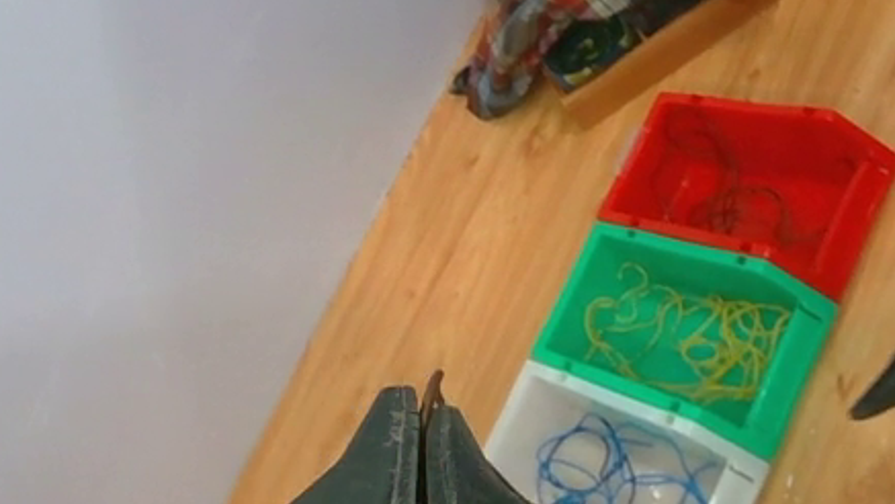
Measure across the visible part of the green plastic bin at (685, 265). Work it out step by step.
Real size ≈ 18.5 cm
Edge pixels: (570, 275), (808, 380)
Apparent size = √((808 - 570)² + (380 - 275)²) = 260 px
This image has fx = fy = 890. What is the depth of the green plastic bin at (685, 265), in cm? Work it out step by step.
Distance from the camera = focal length · real size / apparent size = 890 · 18.5 / 260 = 63.3 cm
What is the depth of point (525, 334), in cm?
78.0
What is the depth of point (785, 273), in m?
0.603
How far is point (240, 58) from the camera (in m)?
0.780
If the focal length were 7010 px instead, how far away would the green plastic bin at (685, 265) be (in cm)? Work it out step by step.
Distance from the camera = focal length · real size / apparent size = 7010 · 18.5 / 260 = 498.8 cm
